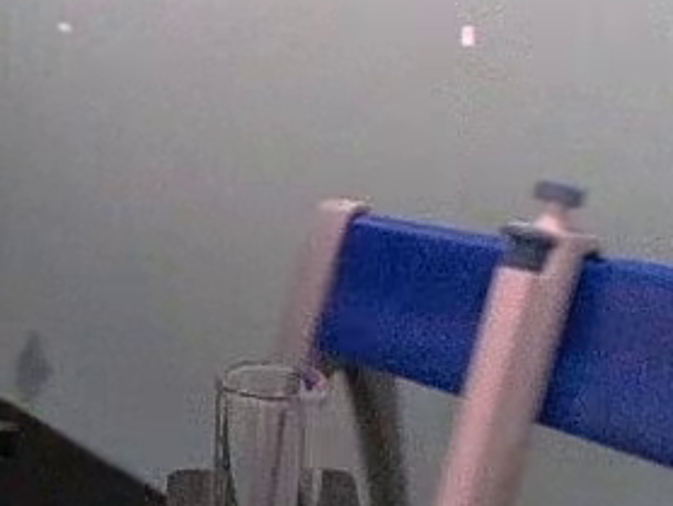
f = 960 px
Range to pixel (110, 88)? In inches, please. approx. 31.0 in
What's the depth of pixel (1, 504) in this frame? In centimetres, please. approx. 72.6 cm
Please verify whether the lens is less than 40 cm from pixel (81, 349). no
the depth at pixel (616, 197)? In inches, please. approx. 19.2 in
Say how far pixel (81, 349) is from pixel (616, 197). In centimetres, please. approx. 53.3 cm
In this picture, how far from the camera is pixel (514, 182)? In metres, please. approx. 0.527 m
